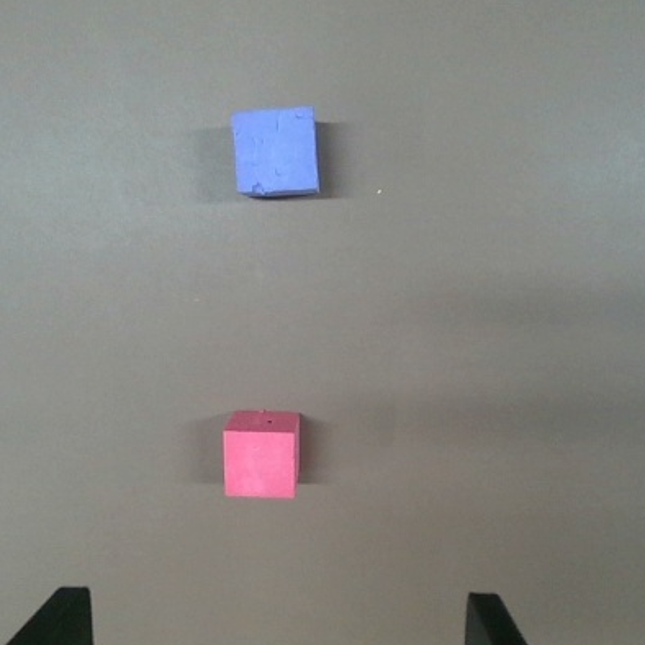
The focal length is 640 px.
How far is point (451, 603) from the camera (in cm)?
62.4
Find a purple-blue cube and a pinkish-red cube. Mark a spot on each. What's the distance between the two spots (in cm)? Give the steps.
Purple-blue cube: pixel (275, 143), depth: about 47.4 cm
Pinkish-red cube: pixel (261, 439), depth: about 53.2 cm
Difference across the image: about 22.7 cm
Depth difference = 53.2 - 47.4 = 5.8 cm
Distance = sqrt(difference across the image^2 + depth difference^2) = sqrt(22.7^2 + 5.8^2) = 23.4 cm
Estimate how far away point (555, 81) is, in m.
0.508
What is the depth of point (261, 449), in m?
0.534
